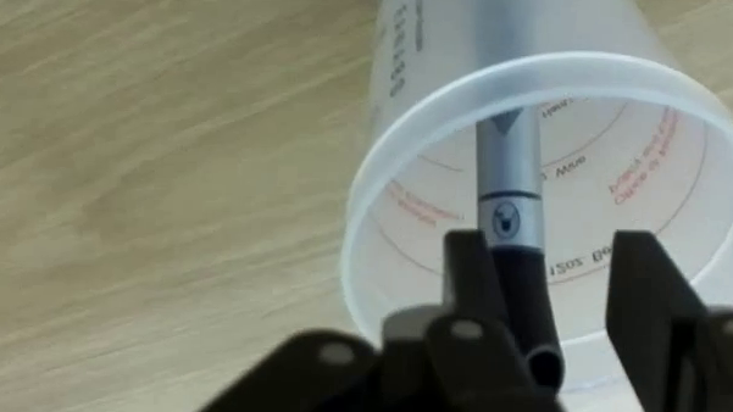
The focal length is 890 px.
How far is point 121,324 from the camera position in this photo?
1.170 ft

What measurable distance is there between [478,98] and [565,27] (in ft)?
0.085

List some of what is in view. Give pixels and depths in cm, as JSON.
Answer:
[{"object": "marker", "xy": [507, 178], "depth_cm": 19.8}, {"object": "cup", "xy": [439, 14], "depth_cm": 19.5}]

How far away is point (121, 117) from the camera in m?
0.288

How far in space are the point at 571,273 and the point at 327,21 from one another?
104 mm

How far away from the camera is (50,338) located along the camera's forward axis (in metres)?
0.361

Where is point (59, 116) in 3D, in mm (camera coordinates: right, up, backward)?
(-98, 29, -288)

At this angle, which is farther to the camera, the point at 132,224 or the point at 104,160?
the point at 132,224

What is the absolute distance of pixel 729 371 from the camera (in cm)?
11.6

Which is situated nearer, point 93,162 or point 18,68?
point 18,68

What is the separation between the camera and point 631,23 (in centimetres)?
18.4

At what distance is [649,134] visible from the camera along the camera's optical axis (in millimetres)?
235

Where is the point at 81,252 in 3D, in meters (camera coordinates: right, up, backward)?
(-0.104, -0.017, -0.330)

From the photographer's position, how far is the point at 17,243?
0.325 m

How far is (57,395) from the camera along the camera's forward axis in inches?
15.25

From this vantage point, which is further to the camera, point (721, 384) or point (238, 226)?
point (238, 226)

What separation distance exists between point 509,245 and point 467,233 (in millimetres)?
31

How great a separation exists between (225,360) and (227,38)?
0.156 metres
